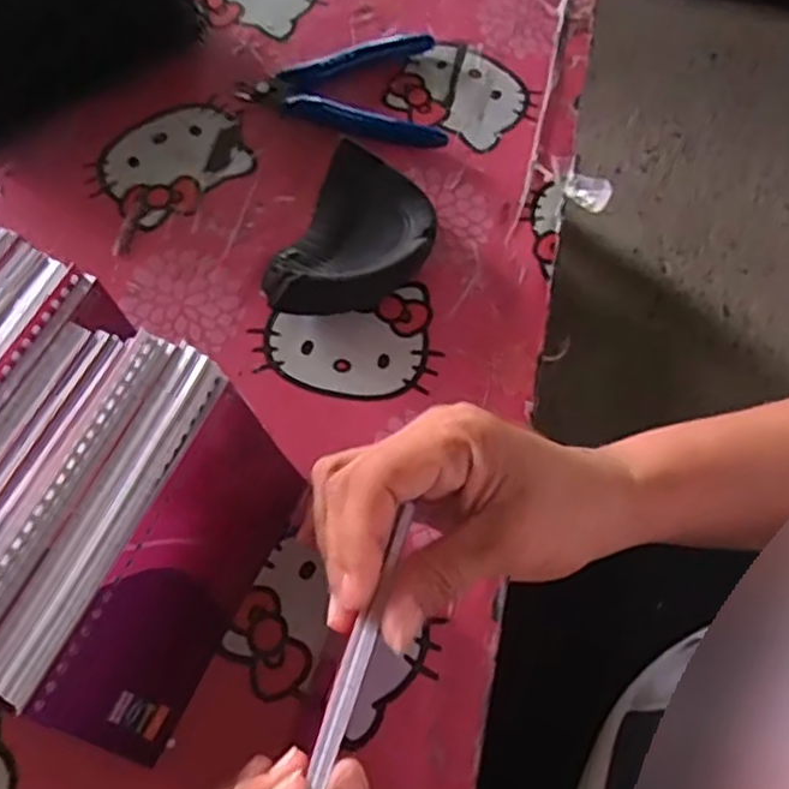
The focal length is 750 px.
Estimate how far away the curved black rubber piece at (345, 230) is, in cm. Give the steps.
Edges: (369, 151), (274, 311)
Actual size across the view ≈ 9.5 cm
Apparent size = √((369 - 274)² + (311 - 151)²) = 186 px
Depth = focal length × actual size / apparent size = 750 × 9.5 / 186 = 38.3 cm
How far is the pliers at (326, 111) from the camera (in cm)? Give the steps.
Edges: (237, 93), (448, 139)
Actual size across the view ≈ 12.6 cm
Apparent size = √((448 - 237)² + (139 - 93)²) = 216 px
Depth = focal length × actual size / apparent size = 750 × 12.6 / 216 = 43.8 cm
